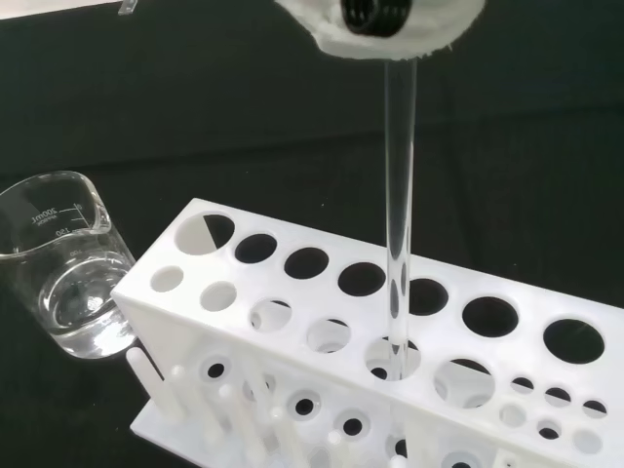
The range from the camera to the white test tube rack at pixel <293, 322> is 25.6 cm.
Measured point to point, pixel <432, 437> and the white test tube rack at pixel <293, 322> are 7.4 cm apart.
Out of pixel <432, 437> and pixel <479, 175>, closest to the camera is pixel <432, 437>.
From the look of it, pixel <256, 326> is 26.8 cm from the camera.
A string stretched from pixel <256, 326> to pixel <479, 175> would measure 23.8 cm.
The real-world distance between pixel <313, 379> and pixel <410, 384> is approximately 11.2 cm.
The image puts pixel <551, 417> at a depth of 21.1 cm.
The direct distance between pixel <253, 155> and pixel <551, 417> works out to 33.8 cm.
